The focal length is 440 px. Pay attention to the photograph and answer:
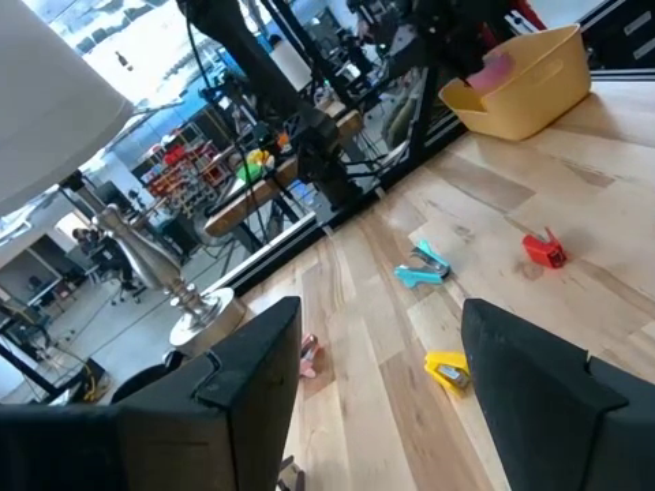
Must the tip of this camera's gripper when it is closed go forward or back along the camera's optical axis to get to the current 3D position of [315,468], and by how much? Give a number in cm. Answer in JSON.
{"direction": "forward", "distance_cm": 22.7}

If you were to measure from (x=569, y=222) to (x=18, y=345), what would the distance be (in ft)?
14.404

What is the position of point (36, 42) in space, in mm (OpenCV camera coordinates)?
(-366, -255, 571)

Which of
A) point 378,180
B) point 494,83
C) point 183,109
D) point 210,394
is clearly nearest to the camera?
point 210,394

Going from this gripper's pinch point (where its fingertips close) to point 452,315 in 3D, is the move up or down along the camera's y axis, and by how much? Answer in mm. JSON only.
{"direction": "down", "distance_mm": 41}

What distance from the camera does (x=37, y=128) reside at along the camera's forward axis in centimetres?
56.0

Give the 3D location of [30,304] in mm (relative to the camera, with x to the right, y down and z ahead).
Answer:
(-2576, 518, 3931)

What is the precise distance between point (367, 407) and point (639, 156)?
1.148 ft

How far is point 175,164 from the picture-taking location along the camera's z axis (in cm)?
397.7

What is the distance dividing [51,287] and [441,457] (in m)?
4.543

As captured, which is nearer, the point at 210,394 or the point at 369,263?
the point at 210,394

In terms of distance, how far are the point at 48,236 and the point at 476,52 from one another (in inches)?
173.95

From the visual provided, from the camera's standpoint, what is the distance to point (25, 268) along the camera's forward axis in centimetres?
394.1

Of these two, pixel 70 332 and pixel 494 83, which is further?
pixel 70 332

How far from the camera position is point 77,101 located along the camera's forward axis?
590mm

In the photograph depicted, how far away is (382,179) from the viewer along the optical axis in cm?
79.6

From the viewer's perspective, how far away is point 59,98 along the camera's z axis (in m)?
0.577

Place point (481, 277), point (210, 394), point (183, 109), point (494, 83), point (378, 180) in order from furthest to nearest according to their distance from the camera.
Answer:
1. point (183, 109)
2. point (378, 180)
3. point (494, 83)
4. point (481, 277)
5. point (210, 394)

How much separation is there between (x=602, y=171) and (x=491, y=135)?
0.279 meters

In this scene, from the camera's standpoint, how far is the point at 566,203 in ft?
1.374

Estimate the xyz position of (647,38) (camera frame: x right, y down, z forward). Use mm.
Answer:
(575, -372, 761)

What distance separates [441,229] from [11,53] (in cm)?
56.8

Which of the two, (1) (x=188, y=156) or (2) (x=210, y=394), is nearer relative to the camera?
(2) (x=210, y=394)

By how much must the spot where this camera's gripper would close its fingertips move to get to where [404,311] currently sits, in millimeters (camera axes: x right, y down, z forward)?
(61, 45, 323)

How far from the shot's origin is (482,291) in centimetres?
38.9

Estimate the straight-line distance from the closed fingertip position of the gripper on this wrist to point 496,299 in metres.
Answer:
0.291

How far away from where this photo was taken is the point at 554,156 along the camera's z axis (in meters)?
0.510
